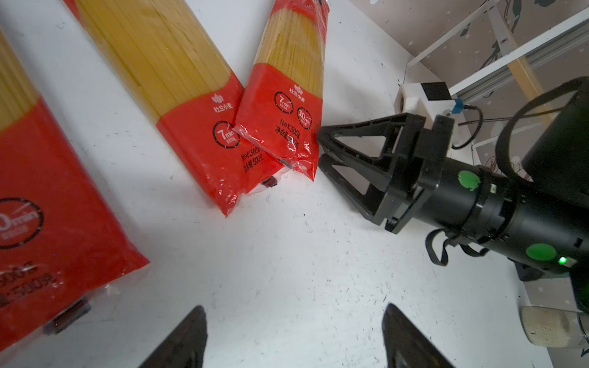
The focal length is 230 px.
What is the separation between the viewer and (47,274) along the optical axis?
10.5 cm

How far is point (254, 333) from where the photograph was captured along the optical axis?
16.8cm

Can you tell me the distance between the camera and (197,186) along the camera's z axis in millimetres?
176

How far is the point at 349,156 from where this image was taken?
0.655ft

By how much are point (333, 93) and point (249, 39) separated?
12.7cm

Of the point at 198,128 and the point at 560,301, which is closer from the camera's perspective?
the point at 198,128

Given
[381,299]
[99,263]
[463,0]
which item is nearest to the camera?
[99,263]

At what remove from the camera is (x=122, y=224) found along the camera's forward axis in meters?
0.14

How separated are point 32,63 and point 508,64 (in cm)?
48.3

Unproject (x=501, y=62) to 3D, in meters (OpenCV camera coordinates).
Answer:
(0.271, -0.149, 0.305)

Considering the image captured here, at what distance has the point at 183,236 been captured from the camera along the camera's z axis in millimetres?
161

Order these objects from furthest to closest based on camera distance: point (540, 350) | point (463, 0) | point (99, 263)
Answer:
point (463, 0), point (540, 350), point (99, 263)

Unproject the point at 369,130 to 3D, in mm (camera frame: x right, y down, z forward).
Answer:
(68, -46, 212)

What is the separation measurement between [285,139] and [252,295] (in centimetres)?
11.8

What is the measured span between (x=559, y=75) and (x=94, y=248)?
0.93 metres

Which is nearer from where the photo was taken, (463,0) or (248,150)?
(248,150)

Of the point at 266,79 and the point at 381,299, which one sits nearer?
the point at 266,79

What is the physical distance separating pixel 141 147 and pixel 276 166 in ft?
0.34

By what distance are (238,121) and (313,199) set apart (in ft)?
0.35

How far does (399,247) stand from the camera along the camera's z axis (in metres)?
0.30

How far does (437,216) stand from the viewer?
0.626 ft

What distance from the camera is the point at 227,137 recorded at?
0.17 m

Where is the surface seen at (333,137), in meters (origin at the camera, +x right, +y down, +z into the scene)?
(0.036, -0.041, 0.216)
